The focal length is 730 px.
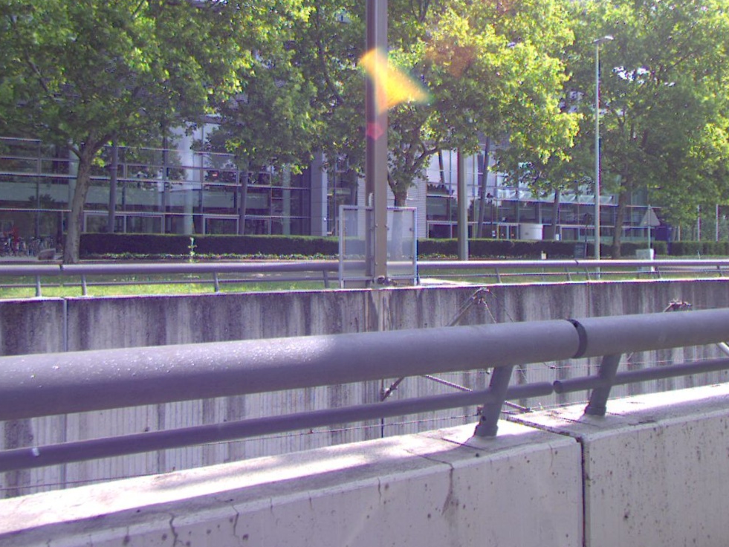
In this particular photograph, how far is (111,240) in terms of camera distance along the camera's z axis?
105ft

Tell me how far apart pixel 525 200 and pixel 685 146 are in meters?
40.3

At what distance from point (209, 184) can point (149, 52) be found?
121 feet

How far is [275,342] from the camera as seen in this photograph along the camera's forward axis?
1087 cm

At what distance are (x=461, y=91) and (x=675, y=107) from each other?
1482 centimetres

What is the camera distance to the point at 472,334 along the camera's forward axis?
43.9ft

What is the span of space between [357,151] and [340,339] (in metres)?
18.3

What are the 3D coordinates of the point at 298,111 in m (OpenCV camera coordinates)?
(-2.14, -4.98, 23.06)

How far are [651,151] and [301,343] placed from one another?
32367mm

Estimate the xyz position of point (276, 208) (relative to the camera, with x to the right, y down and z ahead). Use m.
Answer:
(-7.64, -5.36, 61.99)

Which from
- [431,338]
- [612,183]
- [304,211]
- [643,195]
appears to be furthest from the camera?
[304,211]

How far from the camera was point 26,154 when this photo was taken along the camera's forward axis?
46.9 meters

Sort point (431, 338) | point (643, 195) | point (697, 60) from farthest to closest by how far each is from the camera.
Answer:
point (697, 60) > point (643, 195) > point (431, 338)

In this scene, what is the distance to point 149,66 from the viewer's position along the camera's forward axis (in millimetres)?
18112

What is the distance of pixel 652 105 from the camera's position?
3484 cm

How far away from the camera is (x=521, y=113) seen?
26.9m

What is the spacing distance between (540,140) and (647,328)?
1260 cm

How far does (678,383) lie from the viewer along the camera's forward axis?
56.2 feet

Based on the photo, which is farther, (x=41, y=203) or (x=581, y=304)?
(x=41, y=203)

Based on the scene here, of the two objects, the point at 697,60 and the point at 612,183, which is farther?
the point at 697,60

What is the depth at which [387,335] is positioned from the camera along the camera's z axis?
12.2m

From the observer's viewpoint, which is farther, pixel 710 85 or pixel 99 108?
pixel 710 85

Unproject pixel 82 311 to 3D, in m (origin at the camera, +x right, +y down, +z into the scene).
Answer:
(-3.63, 0.49, 9.17)
